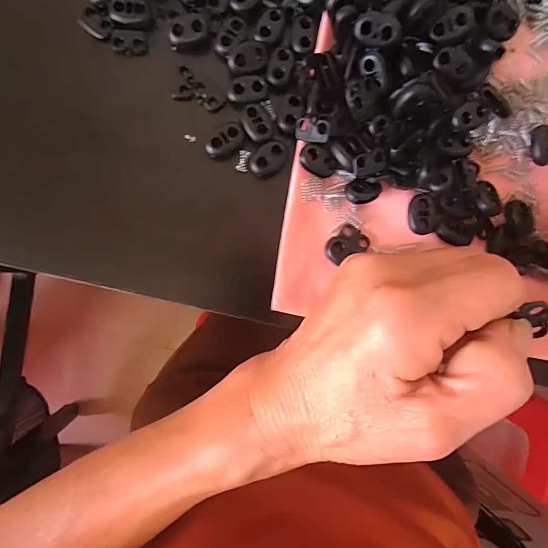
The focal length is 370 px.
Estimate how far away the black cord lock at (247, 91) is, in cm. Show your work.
Endpoints: (228, 90), (267, 90)
Physical size ≈ 2.1 cm
Size in pixels = 267 − 228 = 39 px
Depth = focal length × physical size / size in pixels = 370 × 2.1 / 39 = 19.9 cm
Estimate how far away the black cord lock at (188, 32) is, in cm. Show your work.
Endpoints: (169, 29), (208, 29)
Physical size ≈ 2.1 cm
Size in pixels = 208 − 169 = 39 px
Depth = focal length × physical size / size in pixels = 370 × 2.1 / 39 = 19.9 cm
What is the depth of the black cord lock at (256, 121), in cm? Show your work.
Endpoints: (246, 106), (267, 140)
Physical size ≈ 2.2 cm
Size in pixels = √((267 − 246)² + (140 − 106)²) = 40 px
Depth = focal length × physical size / size in pixels = 370 × 2.2 / 40 = 20.4 cm
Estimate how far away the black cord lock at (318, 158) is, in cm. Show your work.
Endpoints: (300, 163), (337, 163)
Physical size ≈ 2.0 cm
Size in pixels = 337 − 300 = 37 px
Depth = focal length × physical size / size in pixels = 370 × 2.0 / 37 = 20.0 cm
